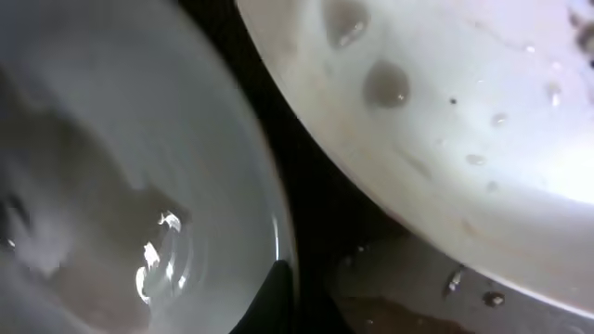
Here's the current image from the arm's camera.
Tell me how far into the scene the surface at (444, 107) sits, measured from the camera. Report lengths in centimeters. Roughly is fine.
~8 centimeters
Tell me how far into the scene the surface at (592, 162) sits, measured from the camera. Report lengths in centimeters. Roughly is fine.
~7 centimeters
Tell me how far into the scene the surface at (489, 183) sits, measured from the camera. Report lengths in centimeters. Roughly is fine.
~8 centimeters
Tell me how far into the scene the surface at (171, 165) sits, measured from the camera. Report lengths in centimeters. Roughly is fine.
~11 centimeters
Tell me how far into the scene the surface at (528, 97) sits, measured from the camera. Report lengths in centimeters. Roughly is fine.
~7 centimeters
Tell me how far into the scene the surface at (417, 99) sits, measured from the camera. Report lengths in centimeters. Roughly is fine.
~8 centimeters
